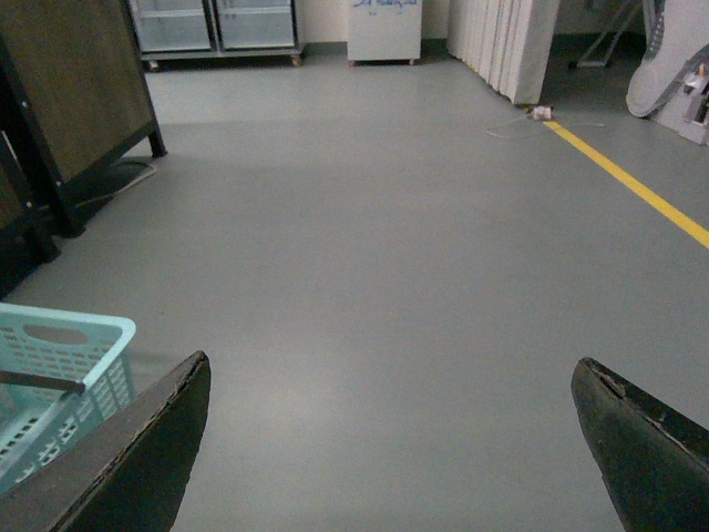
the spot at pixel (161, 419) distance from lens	7.7 cm
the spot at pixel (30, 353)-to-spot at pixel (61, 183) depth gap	50.4 cm
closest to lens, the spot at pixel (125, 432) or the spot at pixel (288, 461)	the spot at pixel (125, 432)
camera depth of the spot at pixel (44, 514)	5.7 cm
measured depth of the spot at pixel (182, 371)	8.7 cm
